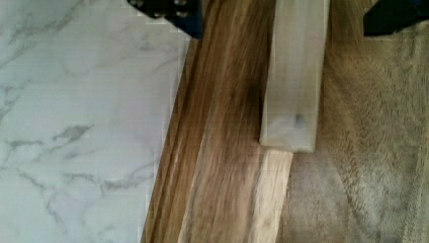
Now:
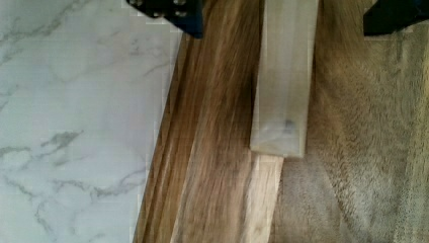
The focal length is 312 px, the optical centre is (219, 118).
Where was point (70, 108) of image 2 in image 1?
[81, 102]
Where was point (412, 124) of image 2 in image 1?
[423, 120]
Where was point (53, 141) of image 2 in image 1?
[64, 134]
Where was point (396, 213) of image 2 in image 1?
[406, 209]
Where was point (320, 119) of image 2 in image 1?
[330, 115]
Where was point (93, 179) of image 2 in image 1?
[103, 172]
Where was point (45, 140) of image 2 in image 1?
[56, 133]
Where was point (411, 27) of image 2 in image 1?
[423, 23]
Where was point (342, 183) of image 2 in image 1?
[352, 179]
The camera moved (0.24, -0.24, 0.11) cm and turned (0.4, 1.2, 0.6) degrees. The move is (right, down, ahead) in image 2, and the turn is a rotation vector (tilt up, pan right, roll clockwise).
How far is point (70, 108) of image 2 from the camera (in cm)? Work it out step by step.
In image 1: (81, 102)
Lens distortion: small
With the camera's turn undone = (81, 102) rotated by (-0.4, -1.2, -0.6) degrees = (73, 106)
Disparity in x = 73 − 70 = 3 px, too small to triangulate
Depth by eye ≈ 26.4 cm
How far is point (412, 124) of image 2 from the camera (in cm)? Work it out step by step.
In image 1: (423, 120)
Lens distortion: small
With the camera's turn undone = (423, 120) rotated by (-0.4, -1.2, -0.6) degrees = (414, 120)
Disparity in y = 120 − 124 = -4 px, too small to triangulate
Depth by eye ≈ 19.8 cm
